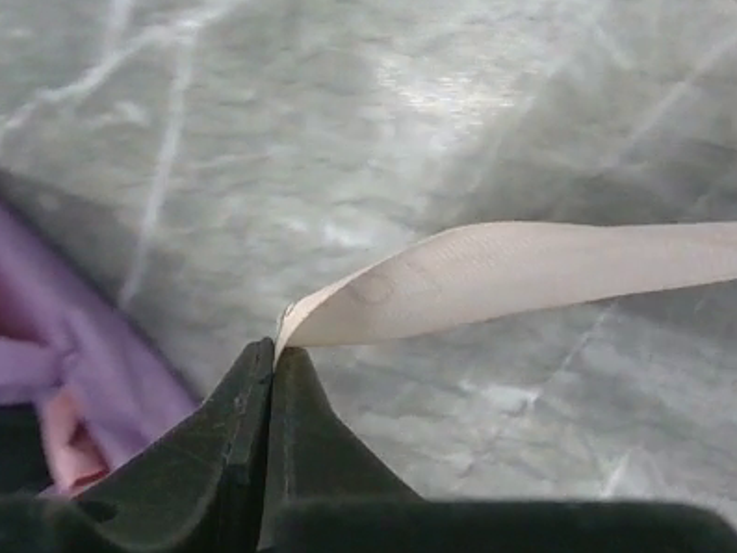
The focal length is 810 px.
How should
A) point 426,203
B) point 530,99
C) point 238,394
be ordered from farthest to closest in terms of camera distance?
point 426,203 > point 530,99 > point 238,394

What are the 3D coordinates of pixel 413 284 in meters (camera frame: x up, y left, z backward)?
(-0.001, -0.008, -0.152)

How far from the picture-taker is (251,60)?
16.0 cm

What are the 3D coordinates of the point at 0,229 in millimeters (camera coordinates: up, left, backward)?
(14, 107, -225)

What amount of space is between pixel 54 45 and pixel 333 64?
0.081m

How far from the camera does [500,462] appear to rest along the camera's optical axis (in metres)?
0.183

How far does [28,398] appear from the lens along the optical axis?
221 mm

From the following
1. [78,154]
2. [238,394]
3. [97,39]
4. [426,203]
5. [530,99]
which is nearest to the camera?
[238,394]

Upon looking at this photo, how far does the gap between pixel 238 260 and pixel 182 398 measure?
0.059m

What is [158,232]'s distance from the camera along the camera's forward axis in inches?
8.04

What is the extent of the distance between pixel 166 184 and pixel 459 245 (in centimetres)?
8.2

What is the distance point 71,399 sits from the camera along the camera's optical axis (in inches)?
8.68

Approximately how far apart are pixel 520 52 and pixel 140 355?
14.3 centimetres

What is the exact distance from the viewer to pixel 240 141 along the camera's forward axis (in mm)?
173

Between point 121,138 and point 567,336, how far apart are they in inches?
4.48

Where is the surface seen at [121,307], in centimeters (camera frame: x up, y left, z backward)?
(-0.9, 7.3, -23.2)

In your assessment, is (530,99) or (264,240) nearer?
(530,99)

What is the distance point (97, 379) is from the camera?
0.219 meters

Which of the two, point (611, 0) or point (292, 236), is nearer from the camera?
point (611, 0)

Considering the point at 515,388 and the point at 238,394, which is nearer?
the point at 238,394

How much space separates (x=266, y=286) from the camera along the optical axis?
0.194 meters

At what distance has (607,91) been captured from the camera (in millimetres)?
127
